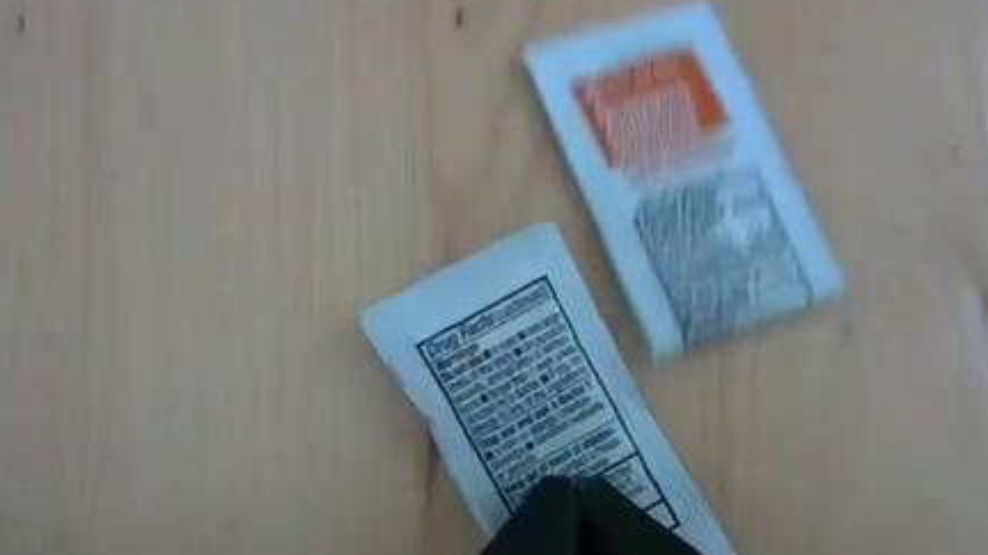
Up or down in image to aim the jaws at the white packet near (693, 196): up
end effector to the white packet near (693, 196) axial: 0.7 in
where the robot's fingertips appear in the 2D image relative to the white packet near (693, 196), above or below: below
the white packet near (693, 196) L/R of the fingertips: right
